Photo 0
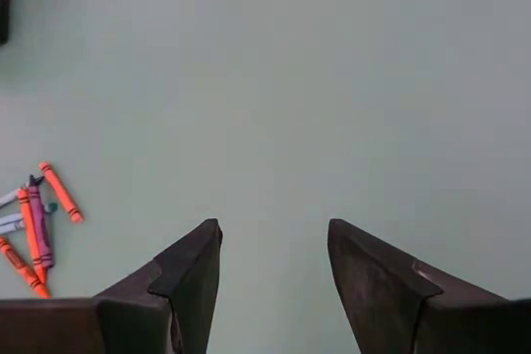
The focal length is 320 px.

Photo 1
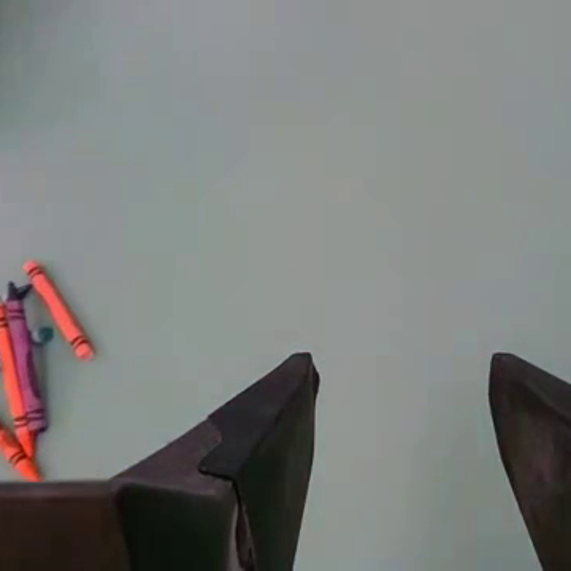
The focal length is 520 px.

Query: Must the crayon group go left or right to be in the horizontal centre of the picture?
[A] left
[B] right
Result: [B] right
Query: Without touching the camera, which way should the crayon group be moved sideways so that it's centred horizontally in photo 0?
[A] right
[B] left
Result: [A] right
